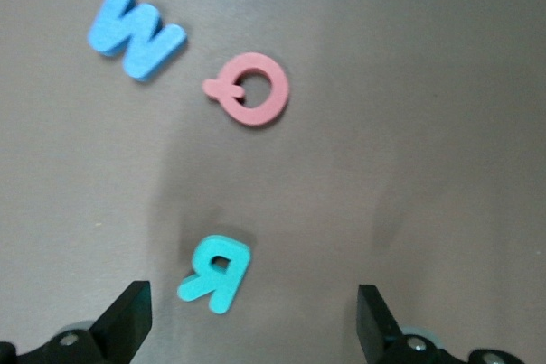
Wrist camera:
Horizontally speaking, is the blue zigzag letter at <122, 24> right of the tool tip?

No.

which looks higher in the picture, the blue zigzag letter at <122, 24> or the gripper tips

The blue zigzag letter at <122, 24>.

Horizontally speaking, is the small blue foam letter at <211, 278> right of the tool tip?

No.

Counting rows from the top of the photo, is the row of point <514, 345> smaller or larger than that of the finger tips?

Larger.

